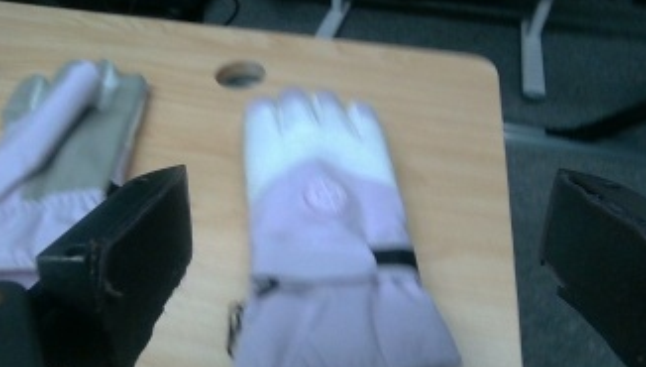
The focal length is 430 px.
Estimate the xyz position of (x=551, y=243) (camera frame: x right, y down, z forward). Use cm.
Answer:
(4.6, 1.2, 8.7)

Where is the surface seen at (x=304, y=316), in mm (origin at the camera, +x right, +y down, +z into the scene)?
(-10, 69, 226)

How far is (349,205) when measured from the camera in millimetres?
272

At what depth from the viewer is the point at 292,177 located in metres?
0.28

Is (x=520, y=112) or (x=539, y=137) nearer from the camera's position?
(x=539, y=137)

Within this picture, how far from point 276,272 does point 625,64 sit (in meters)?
1.73

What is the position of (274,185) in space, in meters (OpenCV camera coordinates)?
(-0.031, 0.001, 0.280)

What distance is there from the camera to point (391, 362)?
20.7cm

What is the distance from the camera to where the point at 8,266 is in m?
0.24

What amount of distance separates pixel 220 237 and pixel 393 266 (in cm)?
12.2

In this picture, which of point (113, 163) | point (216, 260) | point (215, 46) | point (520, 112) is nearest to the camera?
point (216, 260)

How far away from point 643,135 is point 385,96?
3.927ft

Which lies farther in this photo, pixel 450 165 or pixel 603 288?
pixel 450 165

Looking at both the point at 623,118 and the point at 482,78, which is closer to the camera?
the point at 482,78

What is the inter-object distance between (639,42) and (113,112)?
1906 millimetres

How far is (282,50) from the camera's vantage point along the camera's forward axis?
1.498 feet

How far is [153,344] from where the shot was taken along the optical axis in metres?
0.25

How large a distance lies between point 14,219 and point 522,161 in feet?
3.81

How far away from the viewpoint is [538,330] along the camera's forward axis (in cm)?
86.2

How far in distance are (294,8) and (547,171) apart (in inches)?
46.96

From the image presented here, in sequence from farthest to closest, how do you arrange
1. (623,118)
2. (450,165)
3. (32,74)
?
(623,118), (32,74), (450,165)

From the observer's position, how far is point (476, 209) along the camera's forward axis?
312 millimetres

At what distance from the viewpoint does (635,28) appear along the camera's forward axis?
65.58 inches
